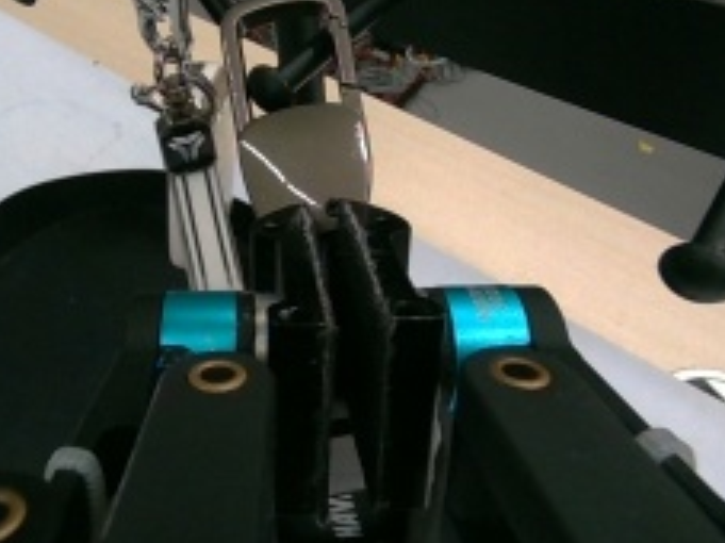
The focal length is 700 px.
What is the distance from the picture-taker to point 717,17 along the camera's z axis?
10.8 cm

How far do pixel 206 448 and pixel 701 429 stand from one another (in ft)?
0.863

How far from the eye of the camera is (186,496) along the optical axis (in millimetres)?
55

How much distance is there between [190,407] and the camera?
0.065 m

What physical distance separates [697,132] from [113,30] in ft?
1.290

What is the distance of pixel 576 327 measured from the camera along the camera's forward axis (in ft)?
1.001

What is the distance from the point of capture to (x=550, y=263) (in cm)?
34.6

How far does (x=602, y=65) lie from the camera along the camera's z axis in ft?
0.409

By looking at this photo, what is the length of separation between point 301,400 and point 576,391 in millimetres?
31

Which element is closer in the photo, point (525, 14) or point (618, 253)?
point (525, 14)

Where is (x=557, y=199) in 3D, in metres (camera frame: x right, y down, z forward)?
(0.096, -0.037, 0.370)

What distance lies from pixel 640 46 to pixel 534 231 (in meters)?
0.242

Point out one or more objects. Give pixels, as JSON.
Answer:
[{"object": "brown key fob", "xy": [308, 158]}]

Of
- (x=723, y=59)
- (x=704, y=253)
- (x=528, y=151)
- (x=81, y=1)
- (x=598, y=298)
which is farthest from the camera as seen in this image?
(x=528, y=151)

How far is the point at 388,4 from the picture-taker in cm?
13.0

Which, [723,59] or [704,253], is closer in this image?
[704,253]

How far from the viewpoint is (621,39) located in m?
0.119

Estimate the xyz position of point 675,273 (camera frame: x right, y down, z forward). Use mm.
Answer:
(38, 0, 94)
